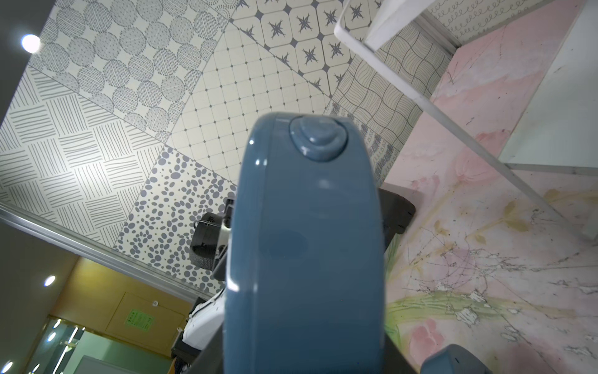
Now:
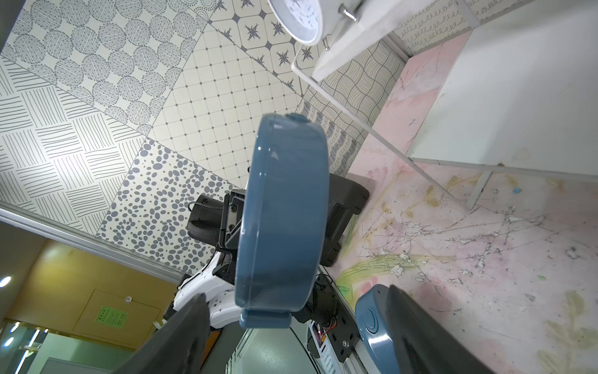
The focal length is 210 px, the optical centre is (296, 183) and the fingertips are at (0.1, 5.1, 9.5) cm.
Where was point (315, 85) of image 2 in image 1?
[371, 56]
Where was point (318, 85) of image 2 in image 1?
[374, 56]
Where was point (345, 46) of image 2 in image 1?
out of view
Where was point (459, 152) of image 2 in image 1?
out of view
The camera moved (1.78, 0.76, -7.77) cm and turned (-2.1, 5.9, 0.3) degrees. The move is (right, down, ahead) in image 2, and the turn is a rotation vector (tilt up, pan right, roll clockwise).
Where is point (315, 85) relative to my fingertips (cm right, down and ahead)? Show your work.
In image 1: (371, 56)
Lens distortion: small
With the camera's turn undone = (371, 56) rotated by (2.1, -5.9, -0.3) degrees = (348, 49)
Disparity in y = 49 - 85 = -36 px
Pixels from centre = 49 - 183 = -134 px
Depth = (focal length * move down - pixels from centre * move ahead) / disparity = (210 * 0.76 - (-134) * (-7.77)) / (-36) = (159.6 - 1041.18) / (-36) = -881.58 / (-36) = 24.5 cm
Right of the camera: about 2.3 cm
Down from the camera: about -10.6 cm
From the fingertips = (right, down, depth) - fingertips = (2.3, -10.6, 24.5) - (0.1, 5.1, 9.5) = (2.2, -15.7, 15.0) cm
Between the fingers? no
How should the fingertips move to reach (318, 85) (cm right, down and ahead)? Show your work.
In image 1: (374, 56)
Lens distortion: small
With the camera's turn undone = (374, 56) rotated by (2.1, -5.9, -0.3) degrees = (351, 49)
Disparity in y = 49 - 85 = -36 px
Pixels from centre = 49 - 183 = -134 px
Depth = (focal length * move down - pixels from centre * move ahead) / disparity = (210 * 0.76 - (-134) * (-7.77)) / (-36) = (159.6 - 1041.18) / (-36) = -881.58 / (-36) = 24.5 cm
Right of the camera: about 2.6 cm
Down from the camera: about -10.5 cm
From the fingertips = (right, down, depth) - fingertips = (2.6, -10.5, 24.5) - (0.1, 5.1, 9.5) = (2.5, -15.6, 15.0) cm
Between the fingers? no
